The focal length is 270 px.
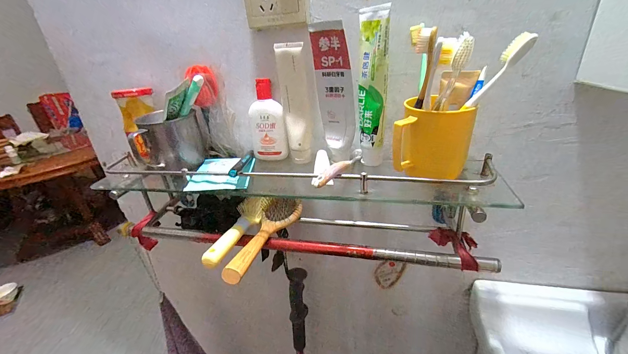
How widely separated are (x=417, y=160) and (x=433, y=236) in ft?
0.391

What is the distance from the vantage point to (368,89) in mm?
361

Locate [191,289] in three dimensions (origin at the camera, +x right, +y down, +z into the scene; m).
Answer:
(-0.343, 0.314, 0.745)

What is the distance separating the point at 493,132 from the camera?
389 millimetres

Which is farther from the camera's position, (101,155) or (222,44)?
(101,155)

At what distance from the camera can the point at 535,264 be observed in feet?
1.517

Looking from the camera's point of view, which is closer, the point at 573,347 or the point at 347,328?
the point at 573,347

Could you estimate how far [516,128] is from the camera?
379 millimetres

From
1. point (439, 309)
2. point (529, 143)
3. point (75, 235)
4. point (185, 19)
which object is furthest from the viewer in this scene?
point (75, 235)

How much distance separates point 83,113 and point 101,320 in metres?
1.525

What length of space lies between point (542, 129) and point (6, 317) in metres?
2.578

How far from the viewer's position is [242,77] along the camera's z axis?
42.9 centimetres

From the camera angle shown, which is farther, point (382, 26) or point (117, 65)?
point (117, 65)

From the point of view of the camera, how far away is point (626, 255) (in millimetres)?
418

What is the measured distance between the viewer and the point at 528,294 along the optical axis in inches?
19.10

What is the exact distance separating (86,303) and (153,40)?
188.5 cm

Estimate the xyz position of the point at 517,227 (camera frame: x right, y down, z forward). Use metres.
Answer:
(0.341, 0.085, 0.446)

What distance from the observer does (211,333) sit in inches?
31.23

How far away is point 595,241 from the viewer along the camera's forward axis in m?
0.427

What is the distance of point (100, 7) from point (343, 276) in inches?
26.17

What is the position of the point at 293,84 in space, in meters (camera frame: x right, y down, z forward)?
(-0.030, -0.133, 0.384)

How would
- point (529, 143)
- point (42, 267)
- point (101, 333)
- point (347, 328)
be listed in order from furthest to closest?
point (42, 267) > point (101, 333) > point (347, 328) > point (529, 143)

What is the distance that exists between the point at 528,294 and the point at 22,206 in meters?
2.878
